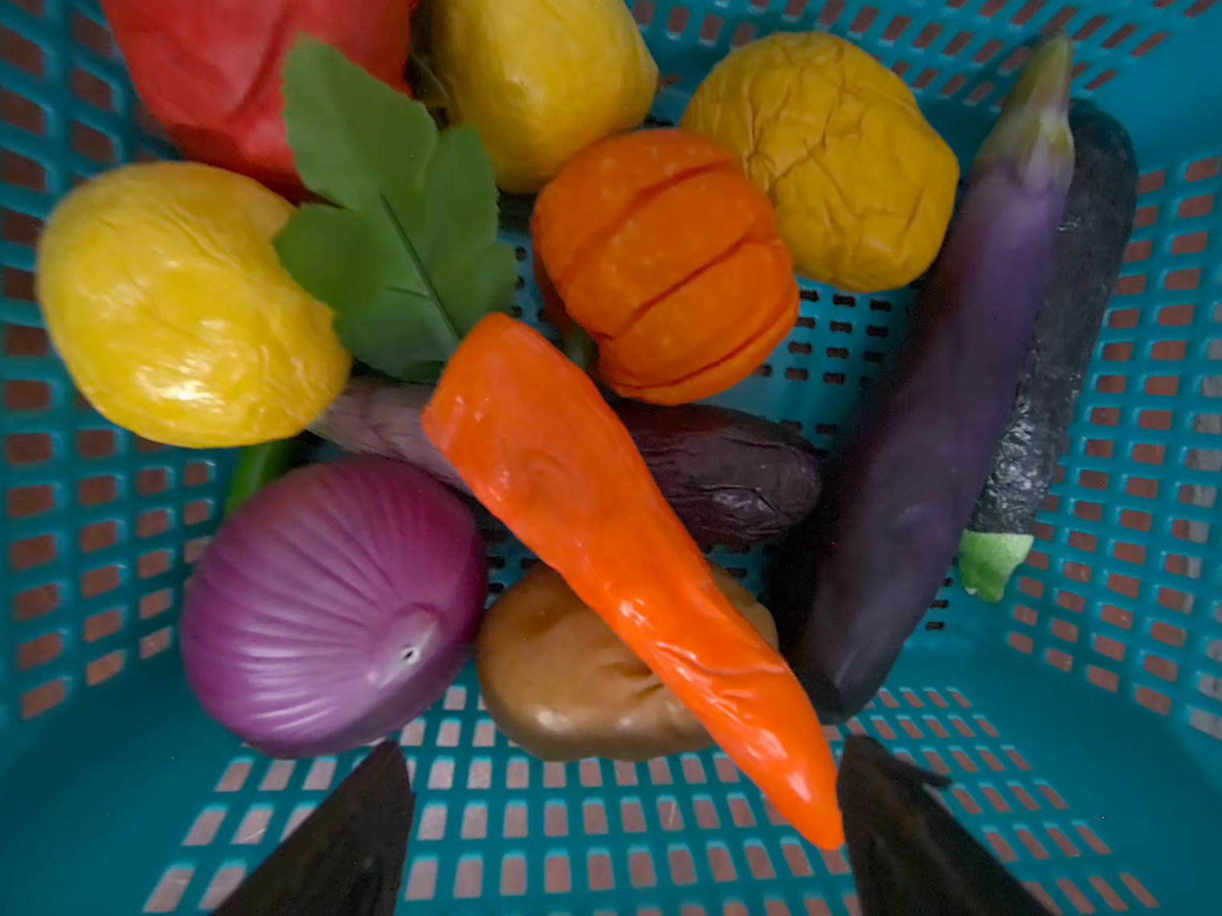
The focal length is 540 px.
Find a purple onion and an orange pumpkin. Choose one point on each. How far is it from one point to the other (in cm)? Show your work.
Purple onion: pixel (327, 608), depth ≈ 12.8 cm
Orange pumpkin: pixel (660, 267), depth ≈ 13.0 cm
Offset in the image plane ≈ 10.9 cm
Depth offset = 13.0 - 12.8 = 0.2 cm
Straight-line distance = √(offset in the image plane² + depth offset²) = √(10.9² + 0.2²) = 10.9 cm
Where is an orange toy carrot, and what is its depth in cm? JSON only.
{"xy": [594, 526], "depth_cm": 11.3}
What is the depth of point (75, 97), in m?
0.123
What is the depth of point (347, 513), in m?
0.132
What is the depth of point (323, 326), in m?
0.122
